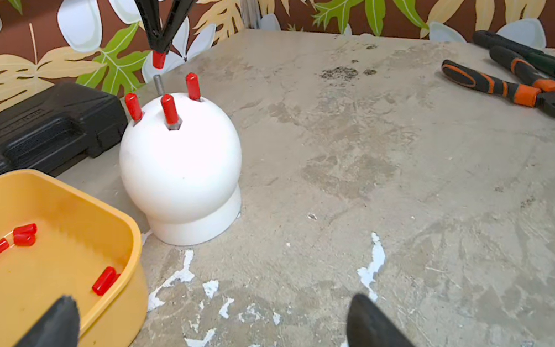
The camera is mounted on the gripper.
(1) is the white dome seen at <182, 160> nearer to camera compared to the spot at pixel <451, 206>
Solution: Yep
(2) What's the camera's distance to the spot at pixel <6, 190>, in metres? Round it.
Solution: Maybe 0.36 m.
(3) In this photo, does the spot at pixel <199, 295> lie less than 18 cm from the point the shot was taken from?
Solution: Nope
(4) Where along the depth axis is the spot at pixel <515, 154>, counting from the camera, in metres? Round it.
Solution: The camera is 0.41 m from the spot at pixel <515, 154>.
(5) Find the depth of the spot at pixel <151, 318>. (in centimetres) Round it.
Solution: 30 cm, roughly.
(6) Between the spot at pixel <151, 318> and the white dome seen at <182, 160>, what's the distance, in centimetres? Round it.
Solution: Close to 12 cm.
